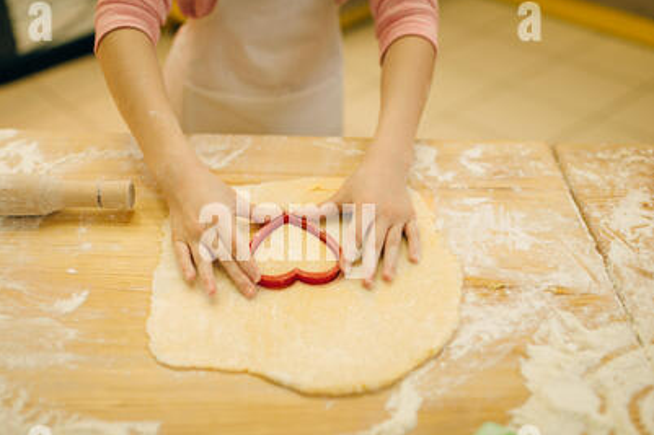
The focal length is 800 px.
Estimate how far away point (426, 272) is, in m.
0.78
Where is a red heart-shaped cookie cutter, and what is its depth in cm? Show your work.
Pixel: (297, 272)
Endpoints: (258, 232), (336, 276)
Size in the image = sqrt((336 - 258)^2 + (276 - 232)^2) = 90 px
Physical size ≈ 8.6 cm
Distance = focal length * physical size / size in the image = 800 * 8.6 / 90 = 76.4 cm
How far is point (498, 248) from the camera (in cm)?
81.2
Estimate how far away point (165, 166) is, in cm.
82.6
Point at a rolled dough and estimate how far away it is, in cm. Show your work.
Pixel: (310, 315)
Endpoints: (147, 325), (457, 305)
Size in the image = sqrt((457 - 147)^2 + (325 - 305)^2) = 311 px
Physical size ≈ 28.5 cm
Distance = focal length * physical size / size in the image = 800 * 28.5 / 311 = 73.3 cm
